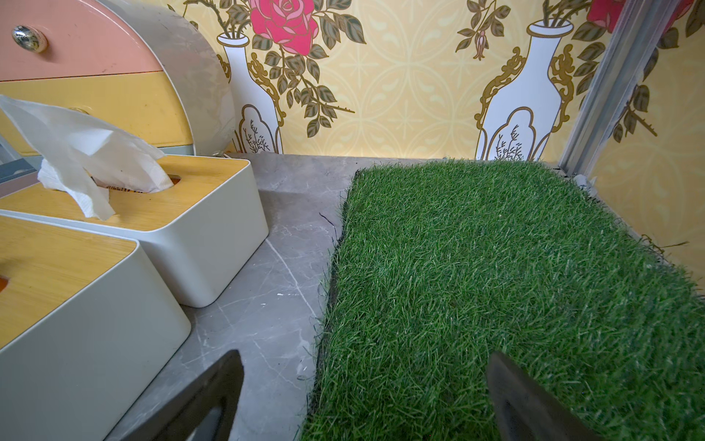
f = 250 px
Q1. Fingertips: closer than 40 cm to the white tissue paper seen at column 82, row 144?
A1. Yes

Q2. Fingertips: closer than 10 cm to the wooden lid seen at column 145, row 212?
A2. No

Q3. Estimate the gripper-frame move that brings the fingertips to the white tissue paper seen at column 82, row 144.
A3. 21.0 cm left, then 5.3 cm up, then 12.5 cm forward

